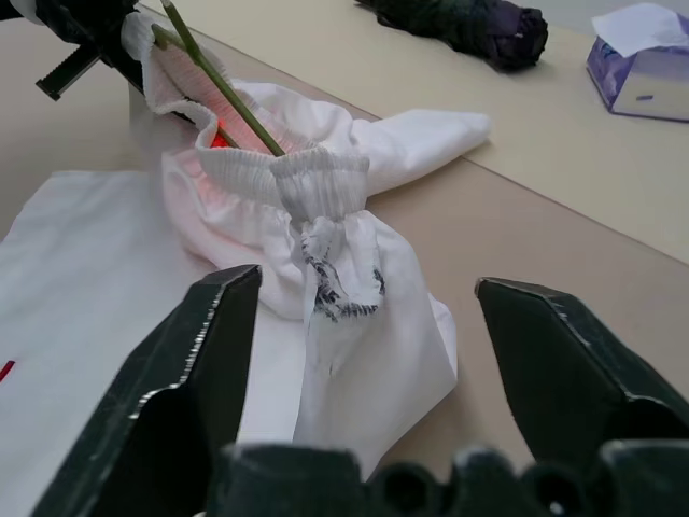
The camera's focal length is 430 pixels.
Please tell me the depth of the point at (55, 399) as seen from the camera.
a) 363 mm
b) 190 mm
b
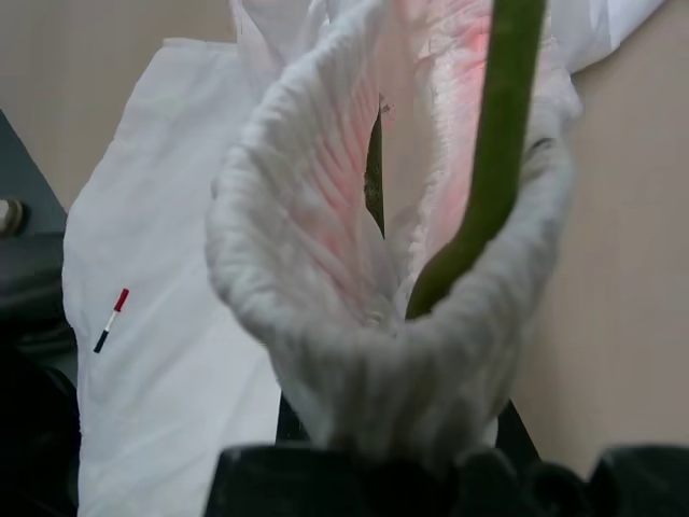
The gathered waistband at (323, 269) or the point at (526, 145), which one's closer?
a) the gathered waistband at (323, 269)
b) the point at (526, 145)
b
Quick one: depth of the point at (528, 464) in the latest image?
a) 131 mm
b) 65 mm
b
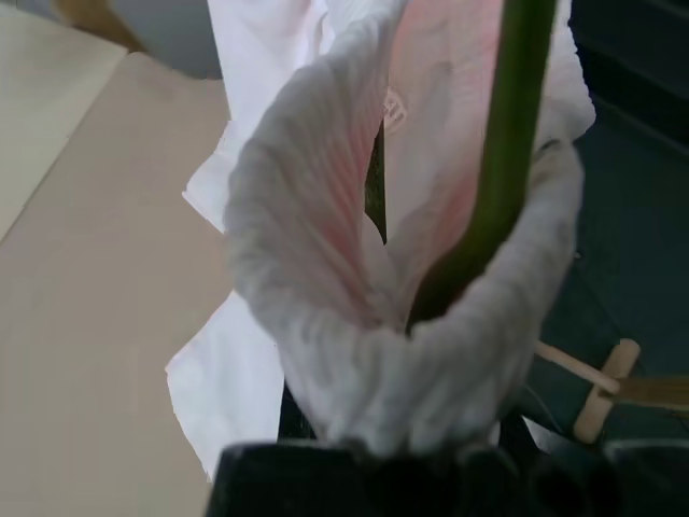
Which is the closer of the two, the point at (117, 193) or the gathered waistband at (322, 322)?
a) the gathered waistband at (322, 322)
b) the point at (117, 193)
a
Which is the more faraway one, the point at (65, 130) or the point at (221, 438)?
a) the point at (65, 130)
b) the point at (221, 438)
a
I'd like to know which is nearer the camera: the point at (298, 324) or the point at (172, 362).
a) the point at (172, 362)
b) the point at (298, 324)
b
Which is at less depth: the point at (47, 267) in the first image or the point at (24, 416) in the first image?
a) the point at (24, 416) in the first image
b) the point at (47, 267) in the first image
a
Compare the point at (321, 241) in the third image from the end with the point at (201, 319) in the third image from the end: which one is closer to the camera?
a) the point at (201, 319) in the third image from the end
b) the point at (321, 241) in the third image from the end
a
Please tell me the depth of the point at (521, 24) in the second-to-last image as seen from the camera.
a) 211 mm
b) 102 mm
b
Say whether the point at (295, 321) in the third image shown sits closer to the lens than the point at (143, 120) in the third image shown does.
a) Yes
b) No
a
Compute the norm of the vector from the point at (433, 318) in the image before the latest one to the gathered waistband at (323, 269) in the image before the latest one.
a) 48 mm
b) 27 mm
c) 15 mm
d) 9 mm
a
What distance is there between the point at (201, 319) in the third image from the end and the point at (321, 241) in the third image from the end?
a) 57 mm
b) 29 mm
a
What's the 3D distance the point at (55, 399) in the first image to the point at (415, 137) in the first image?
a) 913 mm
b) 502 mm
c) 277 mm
c
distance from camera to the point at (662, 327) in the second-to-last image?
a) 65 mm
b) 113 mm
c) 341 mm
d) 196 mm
d
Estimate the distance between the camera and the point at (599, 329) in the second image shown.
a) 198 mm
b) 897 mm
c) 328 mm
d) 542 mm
a
